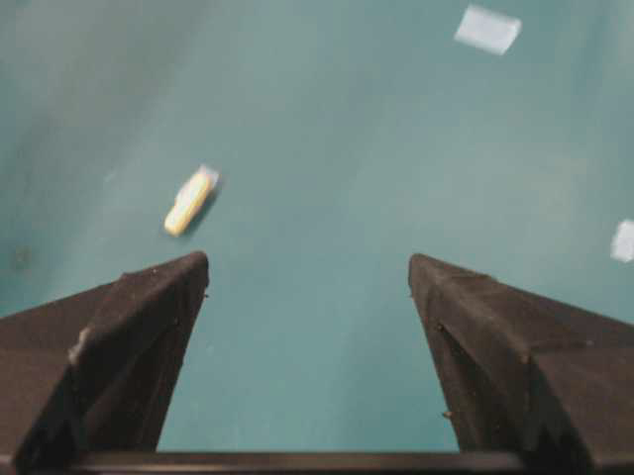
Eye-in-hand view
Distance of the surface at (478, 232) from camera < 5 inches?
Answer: No
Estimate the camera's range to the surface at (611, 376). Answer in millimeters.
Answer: About 81 millimeters
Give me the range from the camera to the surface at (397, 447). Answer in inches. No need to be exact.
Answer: About 10 inches
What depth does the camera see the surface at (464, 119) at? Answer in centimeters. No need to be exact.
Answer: About 29 centimeters
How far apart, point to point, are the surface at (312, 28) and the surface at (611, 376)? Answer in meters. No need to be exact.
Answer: About 0.24 meters
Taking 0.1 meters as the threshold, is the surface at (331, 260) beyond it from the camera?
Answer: Yes
